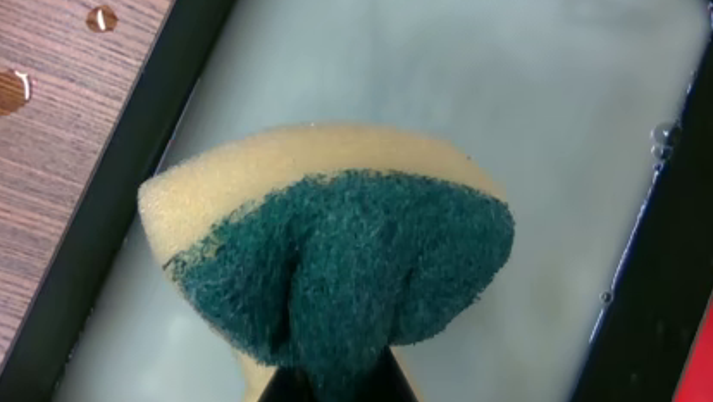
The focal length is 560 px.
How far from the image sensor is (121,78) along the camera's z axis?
0.635 ft

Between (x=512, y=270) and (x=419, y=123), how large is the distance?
64 millimetres

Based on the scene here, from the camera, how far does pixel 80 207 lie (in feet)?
0.492

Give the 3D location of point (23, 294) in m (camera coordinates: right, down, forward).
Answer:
(-0.115, 0.032, 0.190)

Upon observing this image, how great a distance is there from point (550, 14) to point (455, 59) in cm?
4.1

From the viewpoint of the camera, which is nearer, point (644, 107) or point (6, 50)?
point (6, 50)

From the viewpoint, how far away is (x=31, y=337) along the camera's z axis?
156 mm

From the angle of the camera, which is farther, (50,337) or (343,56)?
(343,56)

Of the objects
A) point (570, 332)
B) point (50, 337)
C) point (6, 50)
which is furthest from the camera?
point (570, 332)

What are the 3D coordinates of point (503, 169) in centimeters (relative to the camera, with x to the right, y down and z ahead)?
(5.4, -1.2, 20.8)

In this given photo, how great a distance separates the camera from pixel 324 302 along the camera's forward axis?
0.077m

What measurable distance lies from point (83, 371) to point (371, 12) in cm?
16.0

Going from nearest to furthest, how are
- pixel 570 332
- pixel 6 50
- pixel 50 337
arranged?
pixel 50 337, pixel 6 50, pixel 570 332

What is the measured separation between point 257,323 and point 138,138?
0.357 feet

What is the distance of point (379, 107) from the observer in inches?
7.96

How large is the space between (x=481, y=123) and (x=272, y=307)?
0.482ft

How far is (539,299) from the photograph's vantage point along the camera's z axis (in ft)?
0.690

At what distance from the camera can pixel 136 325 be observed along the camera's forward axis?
191 millimetres

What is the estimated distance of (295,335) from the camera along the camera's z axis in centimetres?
8.0

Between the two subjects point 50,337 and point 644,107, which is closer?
point 50,337

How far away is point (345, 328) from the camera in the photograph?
7.8 cm

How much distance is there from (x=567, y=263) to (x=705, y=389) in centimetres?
7.5

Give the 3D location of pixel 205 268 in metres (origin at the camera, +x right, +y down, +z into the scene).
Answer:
(-0.020, 0.009, 0.074)
